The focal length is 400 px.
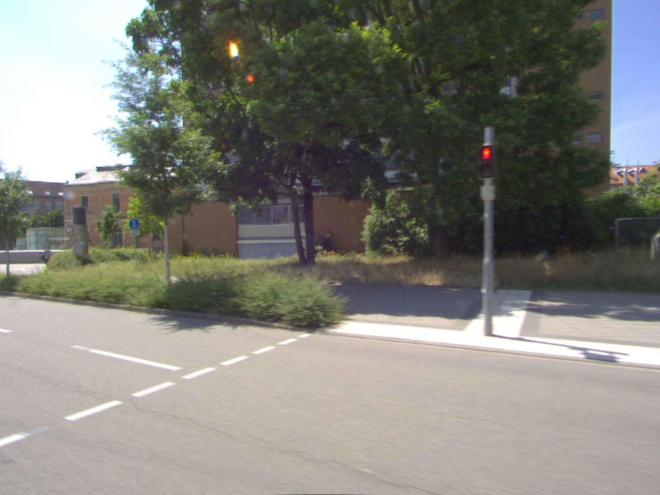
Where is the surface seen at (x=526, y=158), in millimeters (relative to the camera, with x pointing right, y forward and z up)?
(7276, 15225, 3167)

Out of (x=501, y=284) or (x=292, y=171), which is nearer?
(x=501, y=284)

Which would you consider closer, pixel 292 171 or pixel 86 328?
pixel 86 328

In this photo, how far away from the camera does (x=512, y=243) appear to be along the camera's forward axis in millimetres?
20774

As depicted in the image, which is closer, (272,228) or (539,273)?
(539,273)

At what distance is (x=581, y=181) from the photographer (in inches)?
576

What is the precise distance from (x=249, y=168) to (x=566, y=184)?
13.0 metres

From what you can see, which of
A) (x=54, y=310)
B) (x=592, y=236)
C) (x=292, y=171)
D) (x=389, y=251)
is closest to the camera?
(x=54, y=310)

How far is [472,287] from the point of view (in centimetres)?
1289

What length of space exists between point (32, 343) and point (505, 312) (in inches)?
366

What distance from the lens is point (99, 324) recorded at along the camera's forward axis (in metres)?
8.68

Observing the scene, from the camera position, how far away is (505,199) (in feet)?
49.8

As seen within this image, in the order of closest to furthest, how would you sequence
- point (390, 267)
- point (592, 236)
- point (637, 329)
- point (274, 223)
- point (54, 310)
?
point (637, 329) < point (54, 310) < point (390, 267) < point (592, 236) < point (274, 223)

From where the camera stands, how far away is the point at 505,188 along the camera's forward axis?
47.7 feet

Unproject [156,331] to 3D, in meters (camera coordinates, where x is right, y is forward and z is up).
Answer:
(-3.44, 7.90, -1.60)

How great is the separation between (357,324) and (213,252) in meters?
25.9

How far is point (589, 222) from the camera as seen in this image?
2119 centimetres

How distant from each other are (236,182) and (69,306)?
802 cm

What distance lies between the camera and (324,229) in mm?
30075

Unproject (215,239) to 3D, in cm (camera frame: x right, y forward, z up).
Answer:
(-921, 3225, 66)

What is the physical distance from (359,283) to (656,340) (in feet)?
29.5

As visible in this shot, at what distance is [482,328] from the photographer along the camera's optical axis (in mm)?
7678

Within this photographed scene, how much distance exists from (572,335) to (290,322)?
5127mm
